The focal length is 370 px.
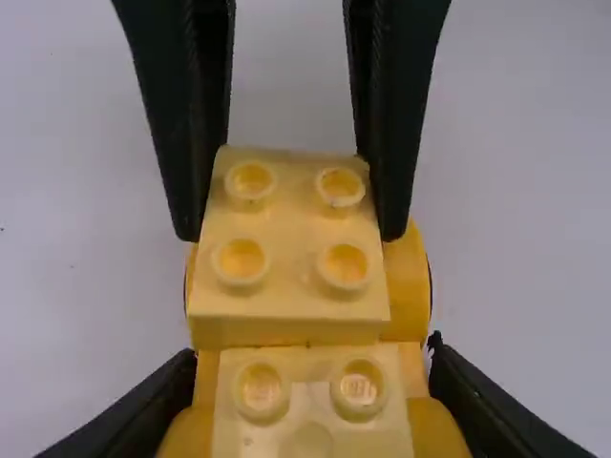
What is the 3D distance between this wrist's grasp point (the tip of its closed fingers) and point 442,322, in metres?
0.04

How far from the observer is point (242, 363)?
61 millimetres

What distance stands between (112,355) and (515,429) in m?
0.10

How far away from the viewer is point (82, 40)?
0.656 ft

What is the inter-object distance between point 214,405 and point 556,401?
91 millimetres

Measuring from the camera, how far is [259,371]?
6.0cm

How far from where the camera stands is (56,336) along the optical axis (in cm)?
10.9

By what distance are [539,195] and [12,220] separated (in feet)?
0.64

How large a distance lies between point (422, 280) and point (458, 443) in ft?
0.10

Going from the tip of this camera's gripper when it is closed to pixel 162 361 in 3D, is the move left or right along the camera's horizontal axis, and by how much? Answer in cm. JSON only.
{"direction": "left", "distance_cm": 4.3}

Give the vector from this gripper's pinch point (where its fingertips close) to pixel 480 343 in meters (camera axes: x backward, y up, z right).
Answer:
(-0.013, 0.002, 0.048)

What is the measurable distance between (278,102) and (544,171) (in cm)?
11.6

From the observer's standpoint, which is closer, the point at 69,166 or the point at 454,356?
the point at 454,356

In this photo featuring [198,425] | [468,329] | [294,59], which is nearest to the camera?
[198,425]

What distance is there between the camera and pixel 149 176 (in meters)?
0.14

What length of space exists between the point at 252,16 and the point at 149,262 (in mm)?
164

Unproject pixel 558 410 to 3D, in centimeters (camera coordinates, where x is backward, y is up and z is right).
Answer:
(-9.8, -4.7, 6.5)

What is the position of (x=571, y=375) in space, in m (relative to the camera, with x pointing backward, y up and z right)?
(-0.103, -0.040, 0.072)

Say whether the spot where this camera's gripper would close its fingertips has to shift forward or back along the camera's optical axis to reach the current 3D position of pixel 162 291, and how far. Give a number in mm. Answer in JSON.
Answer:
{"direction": "forward", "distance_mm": 22}

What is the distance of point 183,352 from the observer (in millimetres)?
83

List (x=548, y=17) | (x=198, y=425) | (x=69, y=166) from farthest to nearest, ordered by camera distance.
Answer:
(x=548, y=17)
(x=69, y=166)
(x=198, y=425)

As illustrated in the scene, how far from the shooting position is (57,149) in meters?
0.15

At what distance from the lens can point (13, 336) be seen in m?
0.11

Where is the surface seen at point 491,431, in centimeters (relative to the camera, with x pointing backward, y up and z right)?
(-5.8, -3.1, 2.8)

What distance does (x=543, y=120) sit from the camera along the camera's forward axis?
6.44 inches

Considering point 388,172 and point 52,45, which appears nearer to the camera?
point 388,172
